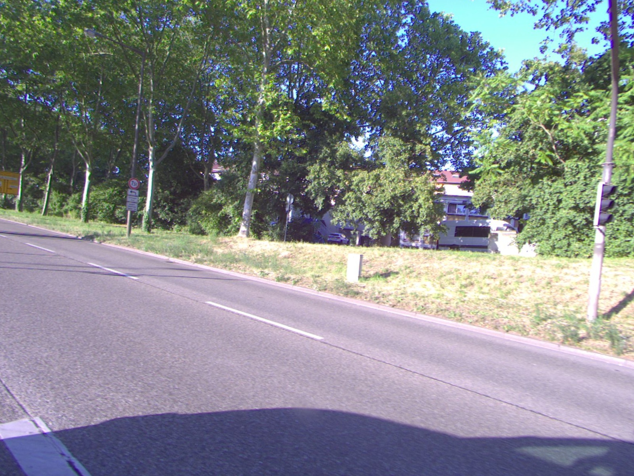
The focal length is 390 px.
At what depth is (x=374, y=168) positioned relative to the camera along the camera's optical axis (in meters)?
22.2

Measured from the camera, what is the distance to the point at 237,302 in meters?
8.40

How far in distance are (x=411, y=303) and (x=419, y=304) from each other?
0.18 metres

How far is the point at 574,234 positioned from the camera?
644 inches

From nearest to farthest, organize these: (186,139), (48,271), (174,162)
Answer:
1. (48,271)
2. (174,162)
3. (186,139)

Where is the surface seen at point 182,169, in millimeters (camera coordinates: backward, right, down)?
(-39950, -13390, -6537)

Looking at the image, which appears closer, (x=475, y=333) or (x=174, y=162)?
(x=475, y=333)

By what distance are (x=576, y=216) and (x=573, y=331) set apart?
1028 cm

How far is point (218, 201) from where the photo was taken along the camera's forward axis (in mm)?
31473

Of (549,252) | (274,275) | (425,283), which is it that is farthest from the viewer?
(549,252)

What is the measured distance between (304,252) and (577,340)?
11.0m

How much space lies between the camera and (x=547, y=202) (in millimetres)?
17092

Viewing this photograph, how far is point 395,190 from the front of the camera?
20.1 m

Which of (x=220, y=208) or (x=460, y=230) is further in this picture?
(x=220, y=208)

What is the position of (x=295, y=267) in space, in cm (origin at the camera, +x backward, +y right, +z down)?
(-1437, -79, 103)

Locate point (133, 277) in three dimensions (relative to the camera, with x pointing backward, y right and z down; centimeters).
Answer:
(-1033, -471, 97)

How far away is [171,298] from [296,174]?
1848cm

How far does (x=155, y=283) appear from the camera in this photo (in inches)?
384

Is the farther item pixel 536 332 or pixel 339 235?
pixel 339 235

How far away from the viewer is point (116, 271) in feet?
35.5

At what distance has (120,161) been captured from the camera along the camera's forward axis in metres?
59.7

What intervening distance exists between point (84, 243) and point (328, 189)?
1227 cm

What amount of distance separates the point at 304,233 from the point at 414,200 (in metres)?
11.2
